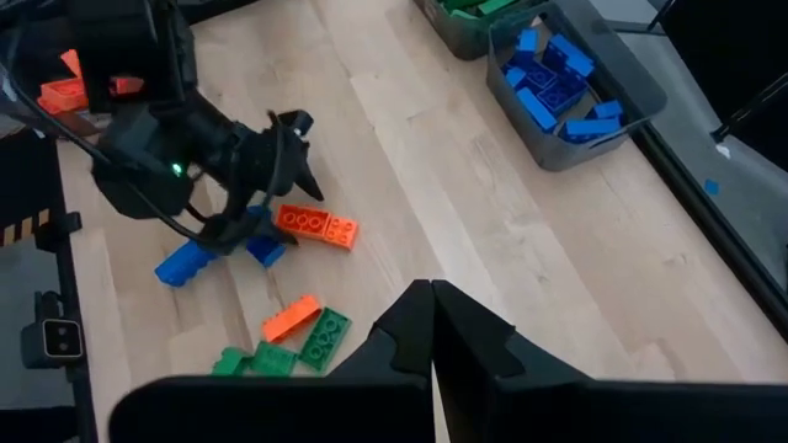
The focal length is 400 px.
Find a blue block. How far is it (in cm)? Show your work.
Position in the image: (190, 259)
Opposite edges: (174, 251), (194, 275)
Span in pixels = √((194 − 174)² + (275 − 251)²) = 31 px
Real span ≈ 3.5 cm
Distance = focal length × real span ÷ span in pixels = 400 × 3.5 ÷ 31 = 45.2 cm
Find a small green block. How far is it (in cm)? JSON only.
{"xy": [234, 358], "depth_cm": 42.0}
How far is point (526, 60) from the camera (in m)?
0.516
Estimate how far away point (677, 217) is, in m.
0.478
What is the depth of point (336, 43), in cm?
60.1
